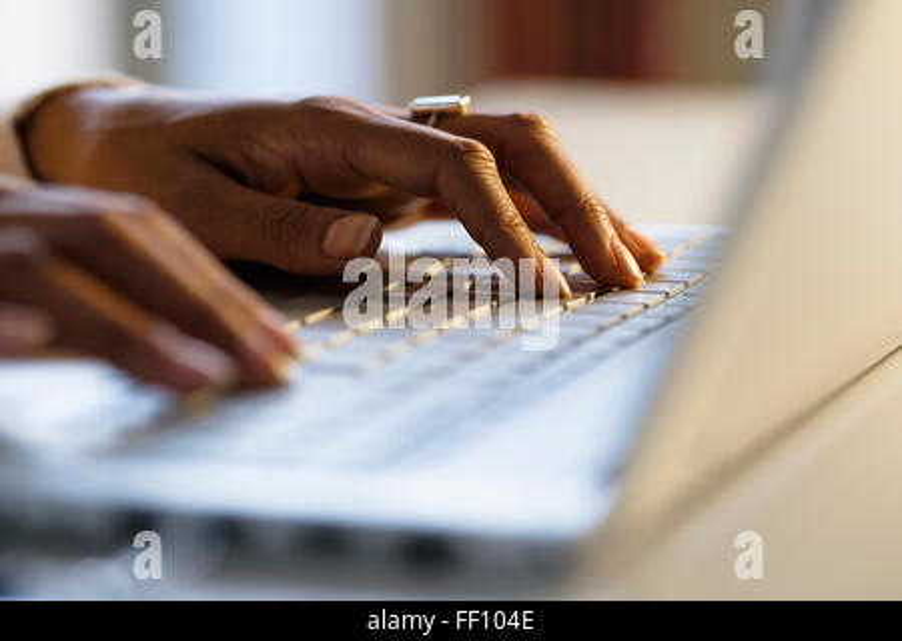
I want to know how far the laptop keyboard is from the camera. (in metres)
The depth is 0.646 m.
